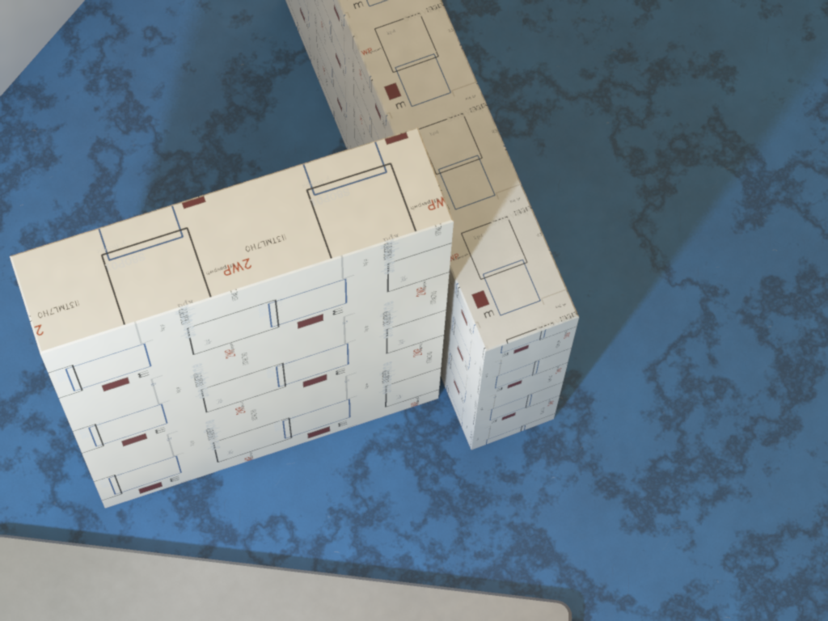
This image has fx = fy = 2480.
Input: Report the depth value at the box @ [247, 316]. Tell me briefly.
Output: Around 1.19 m.
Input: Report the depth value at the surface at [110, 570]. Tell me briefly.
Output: Around 1.39 m.
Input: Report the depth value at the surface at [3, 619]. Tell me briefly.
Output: Around 1.38 m.
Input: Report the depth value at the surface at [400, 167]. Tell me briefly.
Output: Around 1.17 m.
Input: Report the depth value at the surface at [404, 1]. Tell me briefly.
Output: Around 1.32 m.
